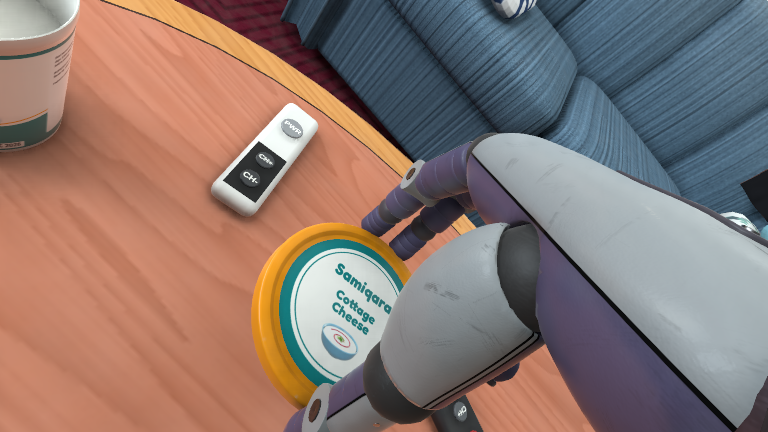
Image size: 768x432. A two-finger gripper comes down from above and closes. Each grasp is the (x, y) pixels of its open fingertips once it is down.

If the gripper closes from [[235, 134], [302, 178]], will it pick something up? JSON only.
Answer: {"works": true}

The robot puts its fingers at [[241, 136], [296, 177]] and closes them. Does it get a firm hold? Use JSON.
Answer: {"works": true}

